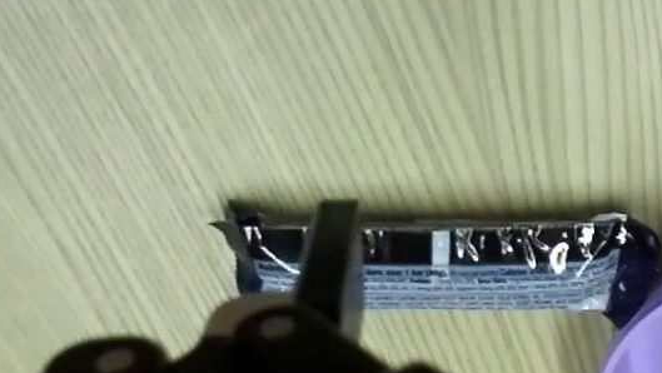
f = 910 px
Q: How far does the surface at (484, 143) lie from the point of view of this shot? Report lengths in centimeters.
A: The surface at (484, 143) sits about 32.5 centimeters away.
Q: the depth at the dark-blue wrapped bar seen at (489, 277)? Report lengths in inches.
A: The depth is 13.0 inches.
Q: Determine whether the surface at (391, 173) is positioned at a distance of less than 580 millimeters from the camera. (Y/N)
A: Y.
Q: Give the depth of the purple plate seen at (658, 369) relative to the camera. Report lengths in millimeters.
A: I'd say 375 millimeters.
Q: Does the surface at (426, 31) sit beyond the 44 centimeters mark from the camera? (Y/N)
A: N.
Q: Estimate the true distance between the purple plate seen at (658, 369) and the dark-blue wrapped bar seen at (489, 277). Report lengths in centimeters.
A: I'd say 10.1 centimeters.
